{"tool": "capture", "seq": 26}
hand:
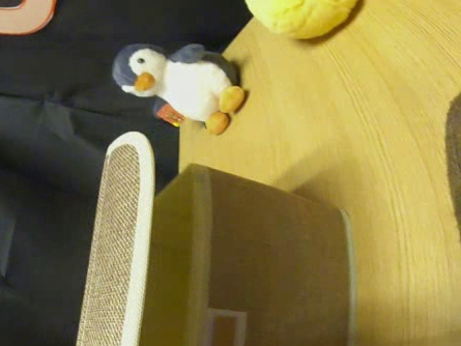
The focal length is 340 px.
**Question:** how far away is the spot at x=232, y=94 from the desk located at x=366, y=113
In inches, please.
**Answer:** around 10.7 in

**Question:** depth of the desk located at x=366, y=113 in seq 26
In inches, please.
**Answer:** around 13.8 in

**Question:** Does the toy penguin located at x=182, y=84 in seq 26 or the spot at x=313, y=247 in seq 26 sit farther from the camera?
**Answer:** the toy penguin located at x=182, y=84 in seq 26

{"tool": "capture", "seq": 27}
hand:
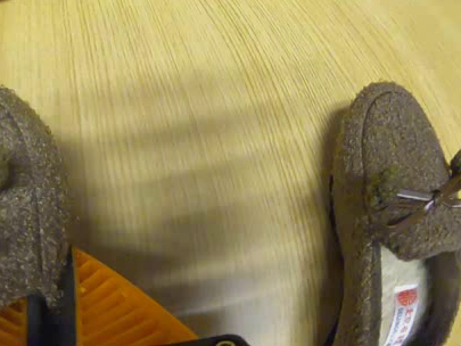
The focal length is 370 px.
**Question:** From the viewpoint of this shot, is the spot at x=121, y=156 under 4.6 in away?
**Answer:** no

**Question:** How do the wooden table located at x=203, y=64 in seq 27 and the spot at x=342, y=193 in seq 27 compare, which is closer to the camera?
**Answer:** the spot at x=342, y=193 in seq 27

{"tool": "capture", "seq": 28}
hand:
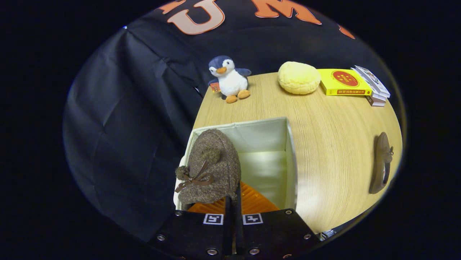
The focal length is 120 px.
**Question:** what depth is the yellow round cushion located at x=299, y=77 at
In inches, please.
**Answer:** around 12.4 in

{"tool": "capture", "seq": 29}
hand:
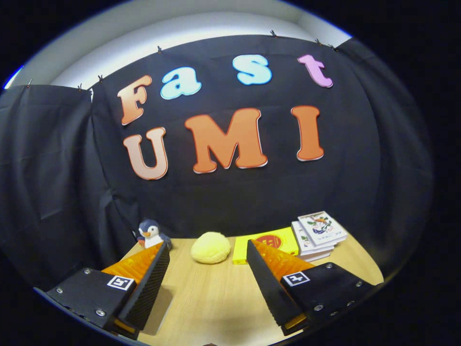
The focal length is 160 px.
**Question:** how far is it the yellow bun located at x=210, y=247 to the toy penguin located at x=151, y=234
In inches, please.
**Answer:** around 11.3 in

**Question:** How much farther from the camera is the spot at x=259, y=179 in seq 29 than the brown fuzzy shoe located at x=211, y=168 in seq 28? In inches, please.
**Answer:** 25.4 in

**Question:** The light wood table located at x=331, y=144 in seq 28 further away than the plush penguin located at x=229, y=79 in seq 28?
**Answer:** no

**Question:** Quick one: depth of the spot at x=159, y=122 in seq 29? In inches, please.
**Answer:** around 30.4 in

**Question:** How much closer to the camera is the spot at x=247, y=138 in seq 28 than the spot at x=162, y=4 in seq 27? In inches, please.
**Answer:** 2.8 in

